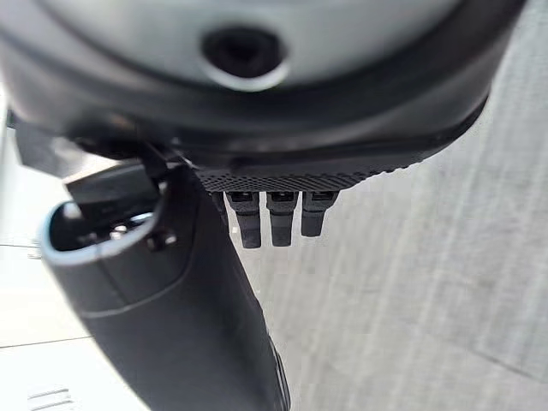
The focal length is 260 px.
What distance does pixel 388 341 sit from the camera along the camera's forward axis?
61.1 centimetres

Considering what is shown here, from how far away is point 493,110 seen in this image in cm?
50.5

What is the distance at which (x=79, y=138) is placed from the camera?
0.177ft

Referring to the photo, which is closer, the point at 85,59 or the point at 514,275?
the point at 85,59

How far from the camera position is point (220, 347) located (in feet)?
0.204

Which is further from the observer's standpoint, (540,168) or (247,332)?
(540,168)

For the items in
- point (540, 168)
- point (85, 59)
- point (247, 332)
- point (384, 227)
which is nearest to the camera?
point (85, 59)

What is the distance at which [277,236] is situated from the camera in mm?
207

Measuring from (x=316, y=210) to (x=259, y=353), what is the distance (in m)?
0.095

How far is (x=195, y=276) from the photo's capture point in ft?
0.183

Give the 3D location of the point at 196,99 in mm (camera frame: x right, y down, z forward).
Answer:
(-15, -22, 50)

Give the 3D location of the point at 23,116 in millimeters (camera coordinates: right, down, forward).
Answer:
(-51, -20, 53)

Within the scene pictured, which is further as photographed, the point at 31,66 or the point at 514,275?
the point at 514,275

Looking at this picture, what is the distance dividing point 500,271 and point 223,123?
0.623m

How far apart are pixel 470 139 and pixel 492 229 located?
18.7 cm

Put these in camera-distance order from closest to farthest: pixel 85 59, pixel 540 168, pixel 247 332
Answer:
pixel 85 59, pixel 247 332, pixel 540 168

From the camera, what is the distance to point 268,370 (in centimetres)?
7.9

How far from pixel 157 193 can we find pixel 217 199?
7.7cm

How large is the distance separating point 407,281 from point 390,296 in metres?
0.056

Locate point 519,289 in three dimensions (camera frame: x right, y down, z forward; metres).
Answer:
(0.443, 0.134, 0.463)

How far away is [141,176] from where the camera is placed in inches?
2.04

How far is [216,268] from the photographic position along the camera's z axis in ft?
0.199

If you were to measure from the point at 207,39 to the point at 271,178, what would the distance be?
43 millimetres
